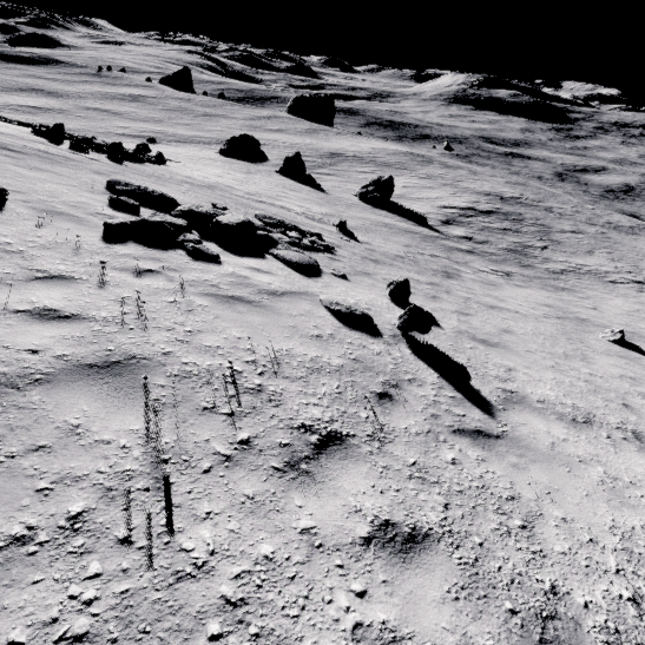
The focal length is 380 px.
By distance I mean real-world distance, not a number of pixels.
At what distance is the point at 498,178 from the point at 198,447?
5954 centimetres

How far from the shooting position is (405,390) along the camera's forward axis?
537 centimetres

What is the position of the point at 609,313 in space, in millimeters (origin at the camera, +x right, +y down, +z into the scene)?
(12581, -440, 16900)

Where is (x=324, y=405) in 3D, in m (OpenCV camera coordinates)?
(0.02, 0.94, 4.38)

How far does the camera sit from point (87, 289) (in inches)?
191

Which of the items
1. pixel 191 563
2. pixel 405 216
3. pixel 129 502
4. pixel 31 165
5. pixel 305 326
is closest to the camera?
pixel 191 563

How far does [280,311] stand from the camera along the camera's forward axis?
6189 millimetres

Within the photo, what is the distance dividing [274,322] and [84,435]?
126 inches

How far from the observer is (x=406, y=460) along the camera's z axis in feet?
13.2

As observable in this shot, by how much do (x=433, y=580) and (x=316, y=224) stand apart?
15286mm

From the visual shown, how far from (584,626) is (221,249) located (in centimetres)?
796

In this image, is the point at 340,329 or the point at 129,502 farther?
the point at 340,329

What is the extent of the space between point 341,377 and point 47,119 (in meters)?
58.7

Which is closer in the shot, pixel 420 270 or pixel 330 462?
pixel 330 462

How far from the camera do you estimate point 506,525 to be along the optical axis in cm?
368

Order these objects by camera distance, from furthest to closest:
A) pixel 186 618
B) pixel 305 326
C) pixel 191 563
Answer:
pixel 305 326 → pixel 191 563 → pixel 186 618

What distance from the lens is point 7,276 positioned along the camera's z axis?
453cm

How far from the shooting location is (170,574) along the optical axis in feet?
7.45

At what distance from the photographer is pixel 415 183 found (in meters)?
39.0

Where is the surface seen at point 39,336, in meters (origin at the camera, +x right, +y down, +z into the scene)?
(-2.82, 0.14, 3.69)

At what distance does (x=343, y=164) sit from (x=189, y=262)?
40703mm

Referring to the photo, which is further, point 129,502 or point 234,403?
point 234,403

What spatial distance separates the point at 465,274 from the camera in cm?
1666
